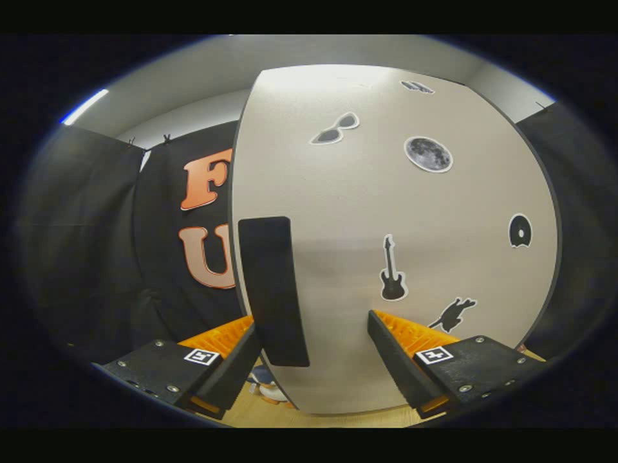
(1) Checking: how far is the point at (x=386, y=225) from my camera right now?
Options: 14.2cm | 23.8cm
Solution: 14.2cm
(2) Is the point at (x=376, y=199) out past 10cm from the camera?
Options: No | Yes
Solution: Yes
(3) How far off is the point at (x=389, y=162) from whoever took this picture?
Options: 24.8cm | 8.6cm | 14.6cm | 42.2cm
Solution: 14.6cm
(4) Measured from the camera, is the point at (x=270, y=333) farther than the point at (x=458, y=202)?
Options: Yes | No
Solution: No
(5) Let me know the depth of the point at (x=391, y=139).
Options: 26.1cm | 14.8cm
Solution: 14.8cm
